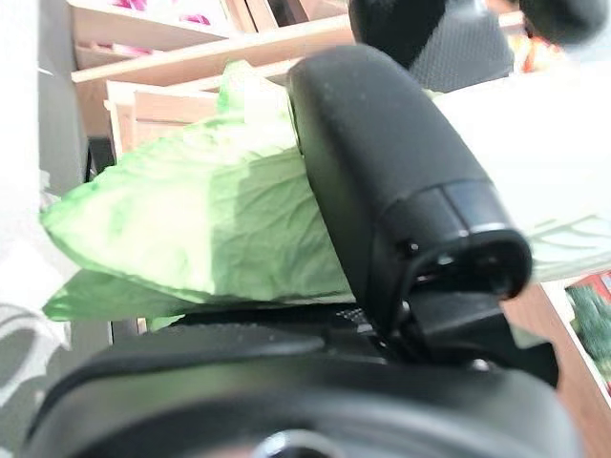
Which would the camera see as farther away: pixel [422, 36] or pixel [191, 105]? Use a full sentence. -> Between pixel [422, 36] and pixel [191, 105], the greater distance from the camera belongs to pixel [191, 105].
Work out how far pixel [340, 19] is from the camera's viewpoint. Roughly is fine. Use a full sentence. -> The camera sees pixel [340, 19] at a depth of 48 centimetres.
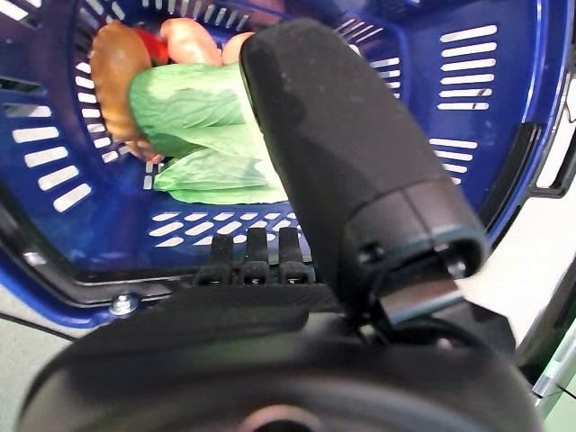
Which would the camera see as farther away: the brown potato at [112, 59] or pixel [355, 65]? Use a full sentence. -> Between the brown potato at [112, 59] and pixel [355, 65], the greater distance from the camera belongs to the brown potato at [112, 59].
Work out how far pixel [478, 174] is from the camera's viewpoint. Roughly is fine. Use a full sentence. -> The camera sees pixel [478, 174] at a depth of 23 centimetres.
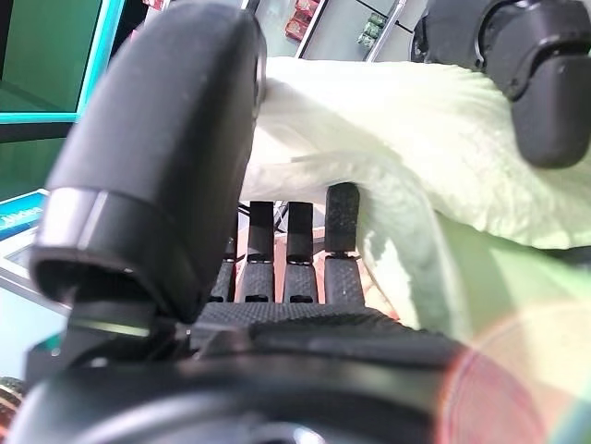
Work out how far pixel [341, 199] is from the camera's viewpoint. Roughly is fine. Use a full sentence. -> The camera sees pixel [341, 199] at a depth of 13 centimetres.
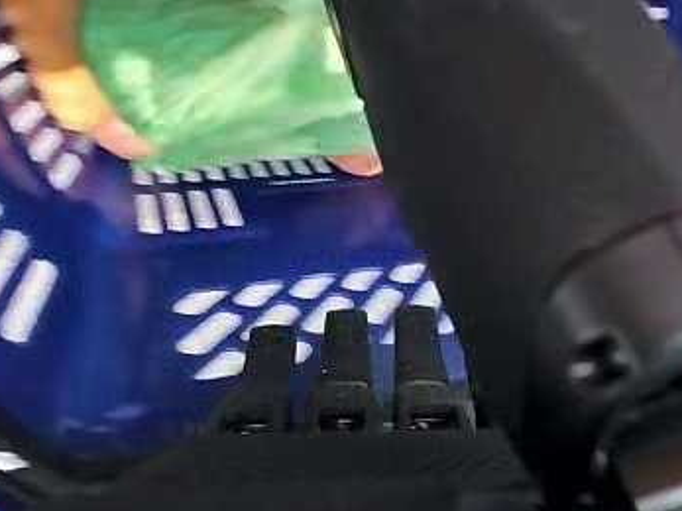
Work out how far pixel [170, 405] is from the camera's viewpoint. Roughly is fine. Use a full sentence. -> The camera sees pixel [170, 405] at a depth of 22 centimetres.
